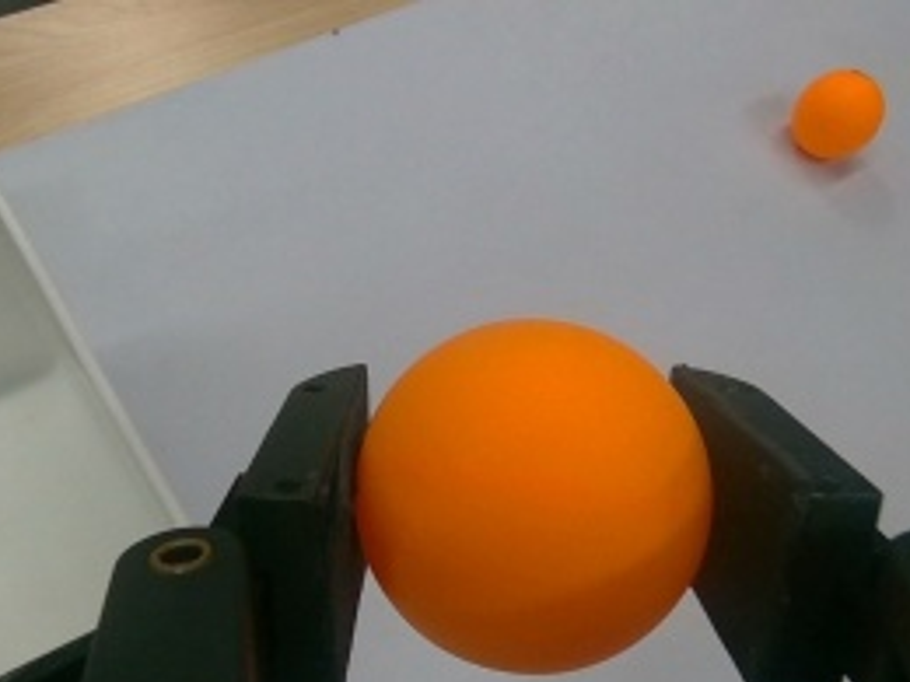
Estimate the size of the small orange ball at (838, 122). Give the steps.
Actual size: about 3.9 cm
Edges: (838, 71), (838, 159)
Size in the image = 159 - 71 = 88 px
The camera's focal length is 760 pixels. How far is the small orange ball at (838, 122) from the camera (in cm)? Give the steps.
Distance = focal length * actual size / size in the image = 760 * 3.9 / 88 = 33.7 cm
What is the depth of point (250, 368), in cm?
28.6
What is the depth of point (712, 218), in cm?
34.9
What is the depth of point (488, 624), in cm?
8.2
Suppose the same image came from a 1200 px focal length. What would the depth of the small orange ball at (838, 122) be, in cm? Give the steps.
Distance = focal length * actual size / size in the image = 1200 * 3.9 / 88 = 53.2 cm
